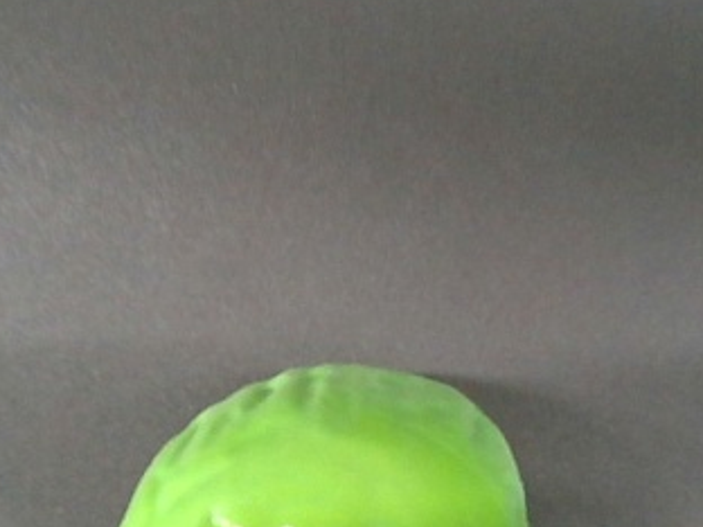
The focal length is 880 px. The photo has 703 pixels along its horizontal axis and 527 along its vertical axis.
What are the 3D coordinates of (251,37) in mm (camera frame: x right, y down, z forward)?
(-20, -46, 180)

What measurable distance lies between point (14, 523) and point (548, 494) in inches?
4.34

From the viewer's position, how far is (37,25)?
18.3cm

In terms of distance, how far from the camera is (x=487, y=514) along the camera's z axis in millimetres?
116

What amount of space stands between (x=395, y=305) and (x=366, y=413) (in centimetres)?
5.5

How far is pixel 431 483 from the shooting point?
115 millimetres

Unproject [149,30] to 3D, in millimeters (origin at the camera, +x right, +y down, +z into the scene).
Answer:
(-41, -48, 182)

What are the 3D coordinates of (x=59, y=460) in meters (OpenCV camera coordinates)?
(-0.060, 0.041, 0.180)

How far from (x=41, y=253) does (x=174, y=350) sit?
0.112 feet

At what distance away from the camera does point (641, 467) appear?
17.3 centimetres

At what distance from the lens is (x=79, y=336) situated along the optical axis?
18.0cm

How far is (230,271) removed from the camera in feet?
0.587

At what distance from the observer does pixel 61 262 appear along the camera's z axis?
7.12 inches

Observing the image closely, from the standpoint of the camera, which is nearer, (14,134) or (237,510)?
(237,510)

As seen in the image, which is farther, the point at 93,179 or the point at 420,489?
the point at 93,179

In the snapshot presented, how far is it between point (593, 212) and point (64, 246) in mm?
108

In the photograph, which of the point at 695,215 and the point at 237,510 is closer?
the point at 237,510

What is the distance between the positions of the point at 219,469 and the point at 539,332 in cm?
8.2

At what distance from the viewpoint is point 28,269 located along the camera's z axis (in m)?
0.181

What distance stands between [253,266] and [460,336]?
0.044 m

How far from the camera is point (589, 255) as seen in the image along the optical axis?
175mm
